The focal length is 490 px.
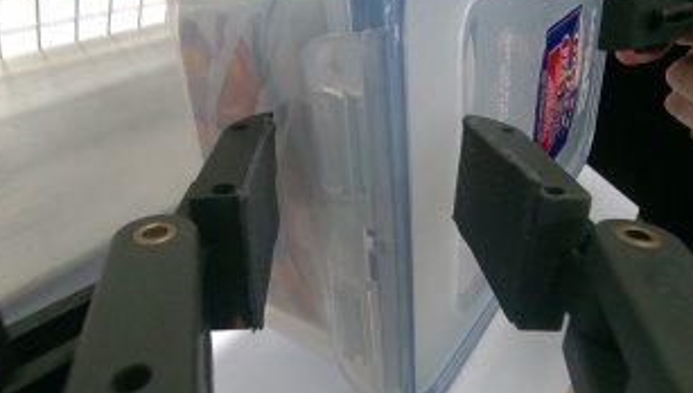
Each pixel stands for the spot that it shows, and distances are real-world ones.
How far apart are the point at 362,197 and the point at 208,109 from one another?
0.223 ft

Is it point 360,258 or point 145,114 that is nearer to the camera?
point 360,258

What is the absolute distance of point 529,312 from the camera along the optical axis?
89 mm

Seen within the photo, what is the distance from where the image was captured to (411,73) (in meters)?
0.10

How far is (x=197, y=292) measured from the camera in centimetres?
6.5

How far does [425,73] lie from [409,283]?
50 mm

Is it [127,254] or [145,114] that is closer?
[127,254]

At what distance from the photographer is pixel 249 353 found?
0.28m

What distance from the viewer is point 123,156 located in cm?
30.1

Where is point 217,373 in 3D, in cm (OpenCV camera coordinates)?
(-6.8, 9.3, 26.3)

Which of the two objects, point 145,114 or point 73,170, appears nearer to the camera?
point 73,170

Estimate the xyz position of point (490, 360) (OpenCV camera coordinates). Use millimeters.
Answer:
(98, 111, 341)

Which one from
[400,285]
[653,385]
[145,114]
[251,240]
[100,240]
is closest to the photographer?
[653,385]

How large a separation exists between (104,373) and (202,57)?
110mm

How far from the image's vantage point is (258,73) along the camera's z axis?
0.409 feet

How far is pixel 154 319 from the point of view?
0.06m

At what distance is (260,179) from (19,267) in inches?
8.30

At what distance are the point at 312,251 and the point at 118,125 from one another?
0.23 m

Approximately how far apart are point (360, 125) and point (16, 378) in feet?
0.23

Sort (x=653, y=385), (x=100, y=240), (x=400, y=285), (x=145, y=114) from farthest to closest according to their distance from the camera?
(x=145, y=114) → (x=100, y=240) → (x=400, y=285) → (x=653, y=385)

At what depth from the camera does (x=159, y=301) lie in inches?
2.46

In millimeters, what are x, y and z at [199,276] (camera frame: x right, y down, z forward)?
(-21, 11, 69)

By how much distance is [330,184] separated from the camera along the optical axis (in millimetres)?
117
